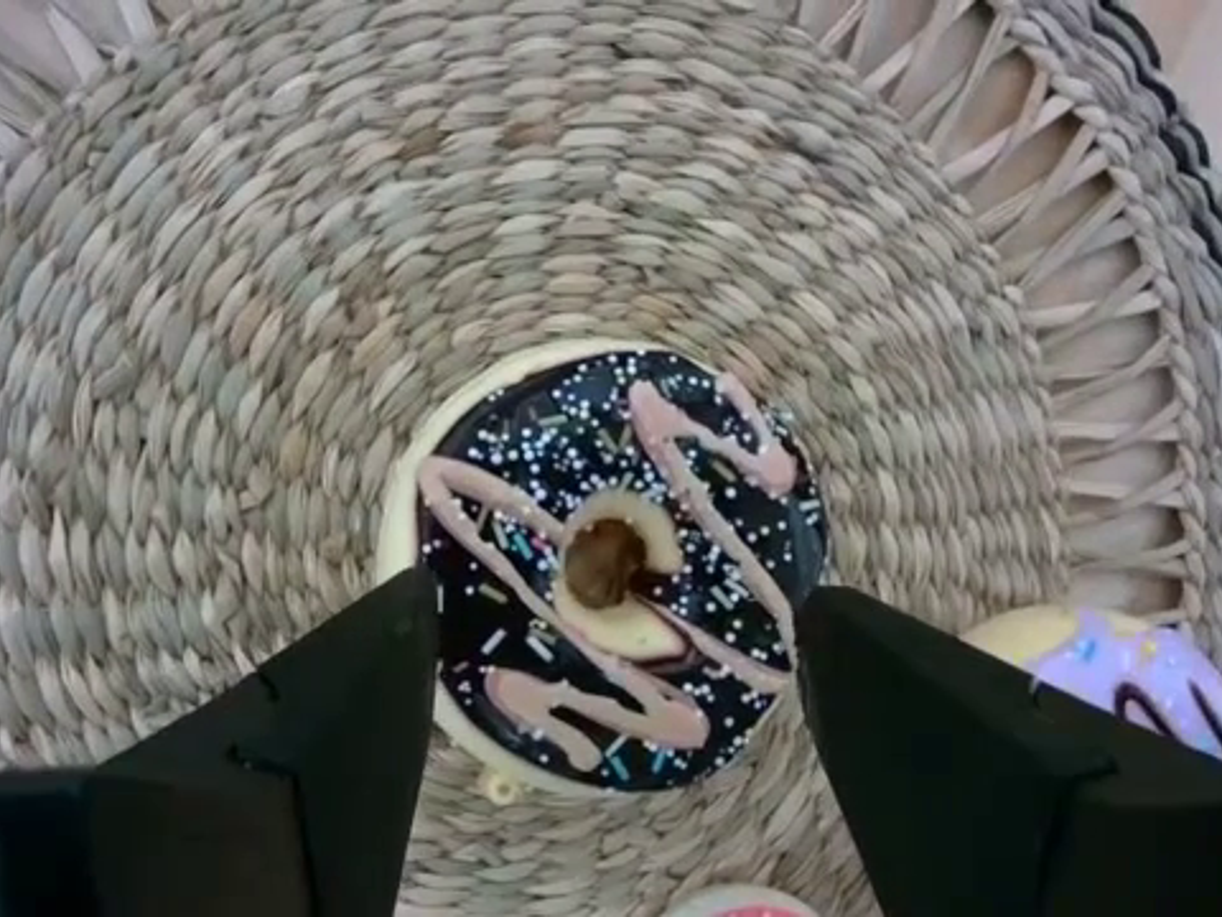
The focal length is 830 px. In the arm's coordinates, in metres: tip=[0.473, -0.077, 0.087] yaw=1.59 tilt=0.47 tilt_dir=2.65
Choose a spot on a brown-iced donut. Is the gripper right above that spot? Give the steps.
Brown-iced donut: pixel (607, 561)
Spot straight below the gripper: (568, 589)
Offset right in the picture ≈ 0.010 m
Offset up in the picture ≈ 0.004 m
Picture right, in the arm's axes = (cos(yaw), sin(yaw)) = (cos(1.59), sin(1.59)) = (-0.019, 1.000)
Picture up, in the arm's axes = (-sin(yaw), cos(yaw)) = (-1.000, -0.019)
Move = offset right × picture right + offset up × picture up = 0.010 × (-0.019, 1.000) + 0.004 × (-1.000, -0.019) = (-0.004, 0.010) m
Goal = tip + move = (0.473, -0.077) + (-0.004, 0.010) = (0.469, -0.067) m
Length of the move = √((-0.004)² + 0.010²) = 0.011 m
Lined up (within 0.02 m)? 0.011 < 0.02, so yes
